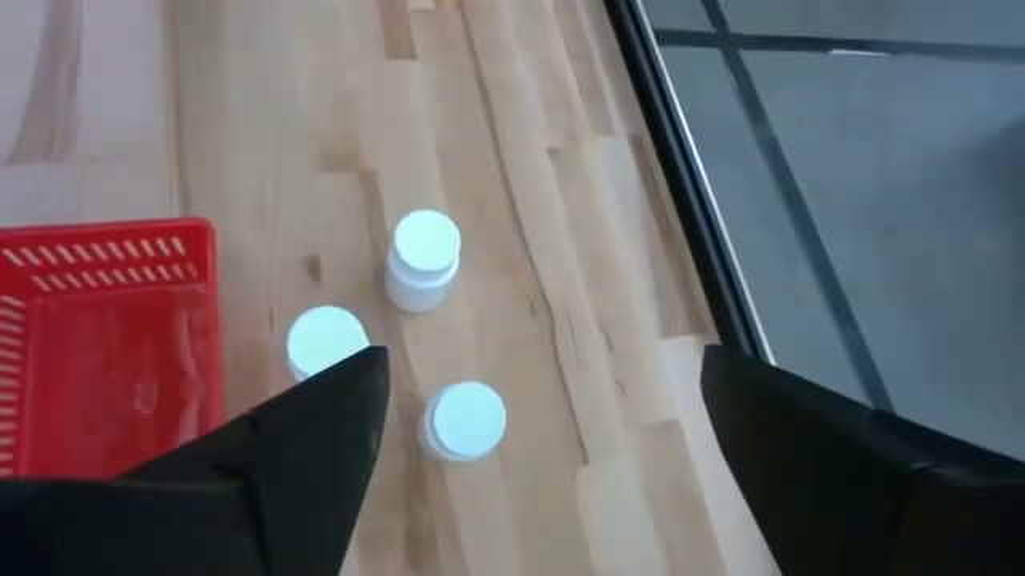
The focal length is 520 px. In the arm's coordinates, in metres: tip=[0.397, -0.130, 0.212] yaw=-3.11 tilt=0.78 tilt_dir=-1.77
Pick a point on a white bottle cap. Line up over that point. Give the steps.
White bottle cap: pixel (325, 333)
Going straight down, the gripper lands at: (459, 444)
Offset right in the image ≈ -0.067 m
Offset up in the image ≈ 0.049 m
Image right, in the arm's axes = (cos(yaw), sin(yaw)) = (cos(-3.11), sin(-3.11)) = (-1.000, -0.032)
Image up, in the arm's axes = (-sin(yaw), cos(yaw)) = (0.032, -1.000)
Move = offset right × image right + offset up × image up = -0.067 × (-1.000, -0.032) + 0.049 × (0.032, -1.000) = (0.069, -0.047) m
New position = tip + move = (0.397, -0.130) + (0.069, -0.047) = (0.466, -0.177) m
Length of the move = √(0.069² + (-0.047)²) = 0.083 m
Lined up already (within 0.02 m)? 0.083 ≥ 0.02, so no
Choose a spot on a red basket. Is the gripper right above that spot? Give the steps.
Red basket: pixel (108, 285)
Going straight down, the gripper lands at: (459, 444)
Offset right in the image ≈ -0.194 m
Offset up in the image ≈ 0.084 m
Image right, in the arm's axes = (cos(yaw), sin(yaw)) = (cos(-3.11), sin(-3.11)) = (-1.000, -0.032)
Image up, in the arm's axes = (-sin(yaw), cos(yaw)) = (0.032, -1.000)
Move = offset right × image right + offset up × image up = -0.194 × (-1.000, -0.032) + 0.084 × (0.032, -1.000) = (0.197, -0.078) m
New position = tip + move = (0.397, -0.130) + (0.197, -0.078) = (0.594, -0.208) m
Length of the move = √(0.197² + (-0.078)²) = 0.212 m
Lined up (within 0.02 m)? 0.212 ≥ 0.02, so no
